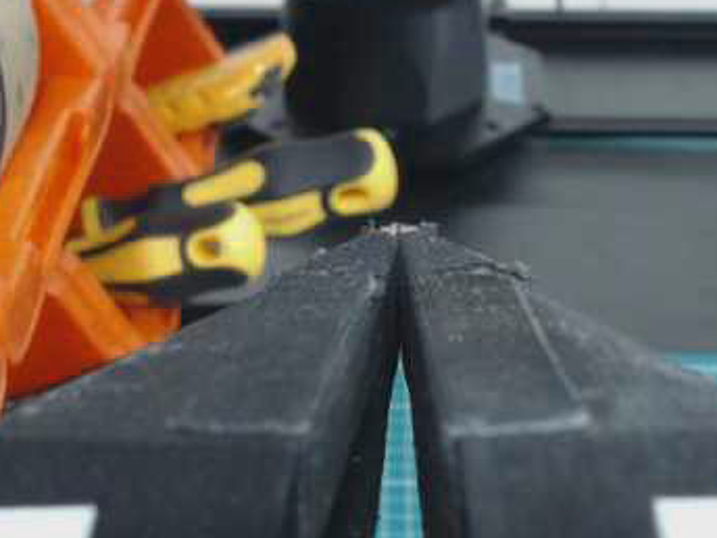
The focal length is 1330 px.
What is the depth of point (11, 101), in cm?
24.6
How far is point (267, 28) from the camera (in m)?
0.889
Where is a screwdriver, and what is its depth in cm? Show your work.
Position in the image: (303, 182)
Edges: (83, 219), (396, 172)
Size in the image = √((396 − 83)² + (219 − 172)²) = 317 px
True size ≈ 9.5 cm
Depth = focal length × true size ÷ size in the image = 1330 × 9.5 ÷ 317 = 39.9 cm
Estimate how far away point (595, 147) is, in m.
0.781
